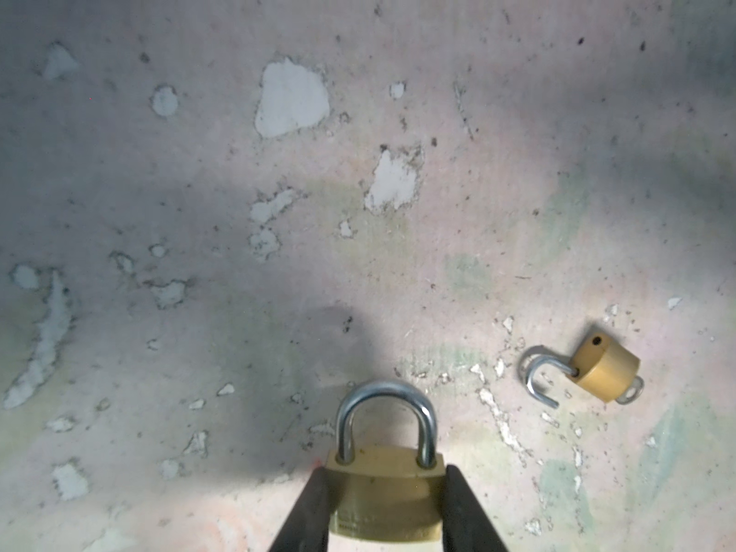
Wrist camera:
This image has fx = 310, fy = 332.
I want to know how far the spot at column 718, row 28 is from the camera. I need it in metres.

0.110 metres.

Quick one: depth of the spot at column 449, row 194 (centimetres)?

It's about 10.3 centimetres away.

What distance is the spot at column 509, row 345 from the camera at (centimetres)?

The spot at column 509, row 345 sits about 11.4 centimetres away.

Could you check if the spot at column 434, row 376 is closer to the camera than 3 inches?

no

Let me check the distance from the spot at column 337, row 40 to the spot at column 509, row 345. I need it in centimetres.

Straight line: 10.9 centimetres.

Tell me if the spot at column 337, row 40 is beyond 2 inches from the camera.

yes

